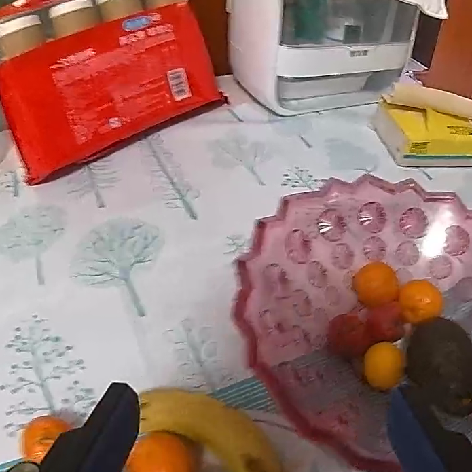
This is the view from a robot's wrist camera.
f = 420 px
If this photo were flipped vertically, which side of the small orange at (x=375, y=281) would the banana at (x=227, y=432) appear on, left or right?
A) left
B) right
Answer:
A)
If a divider were set up midway between the banana and the small orange at (x=375, y=281), which compartment would the banana end up in, from the camera's view: right or left?
A) right
B) left
Answer:
B)
Would a sleeve tailored to the small orange at (x=375, y=281) be too loose on the red bag at (x=96, y=88)?
A) yes
B) no
Answer:
B)
Would someone who claims the red bag at (x=96, y=88) lies right of the image centre be mistaken?
A) yes
B) no
Answer:
A)
